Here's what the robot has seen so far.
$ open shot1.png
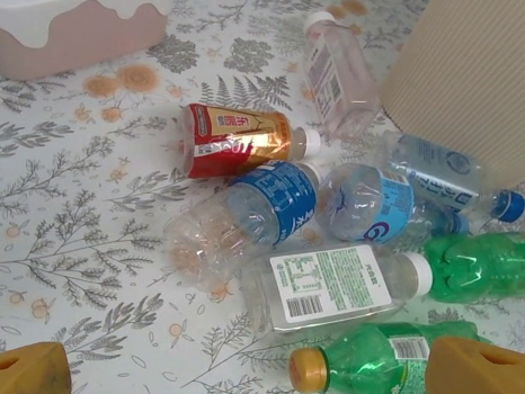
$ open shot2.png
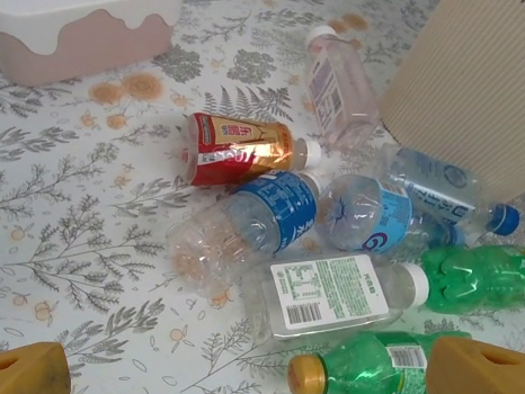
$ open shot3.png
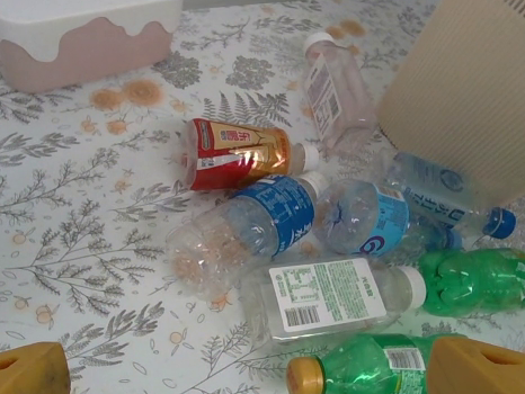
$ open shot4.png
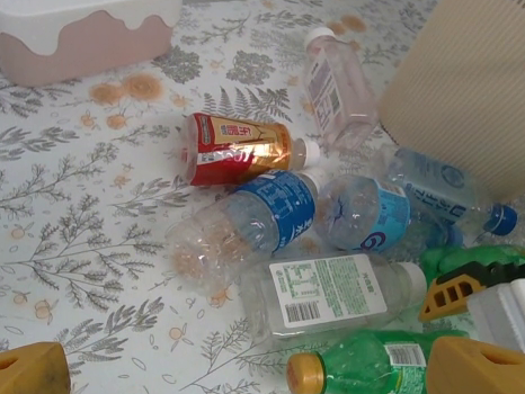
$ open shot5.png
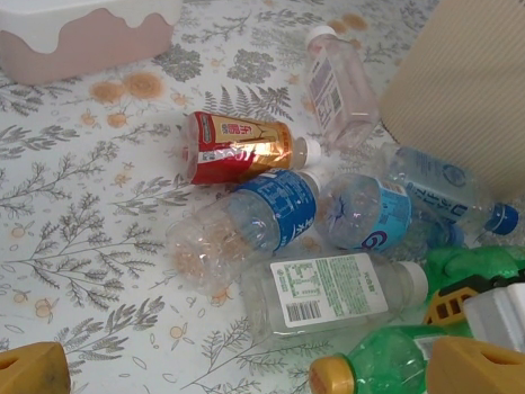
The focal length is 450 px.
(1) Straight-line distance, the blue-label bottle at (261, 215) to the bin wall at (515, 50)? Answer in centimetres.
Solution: Roughly 27.1 cm in a straight line.
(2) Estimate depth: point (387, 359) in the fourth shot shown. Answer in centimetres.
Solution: 31.9 cm, roughly.
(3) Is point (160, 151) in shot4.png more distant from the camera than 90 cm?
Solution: no
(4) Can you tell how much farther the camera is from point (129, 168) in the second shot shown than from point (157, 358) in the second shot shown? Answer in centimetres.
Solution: It's 7.9 cm farther away.
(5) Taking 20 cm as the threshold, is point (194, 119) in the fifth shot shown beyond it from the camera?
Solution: yes
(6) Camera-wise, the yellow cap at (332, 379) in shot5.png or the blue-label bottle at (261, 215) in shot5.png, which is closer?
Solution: The yellow cap, it seems.
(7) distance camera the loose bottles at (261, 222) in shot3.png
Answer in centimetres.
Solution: Around 35.9 cm.
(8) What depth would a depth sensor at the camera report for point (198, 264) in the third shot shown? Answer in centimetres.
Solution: I'd estimate 34.4 cm.
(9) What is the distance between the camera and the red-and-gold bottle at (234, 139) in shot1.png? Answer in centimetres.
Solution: It's roughly 37.9 cm from the lens.
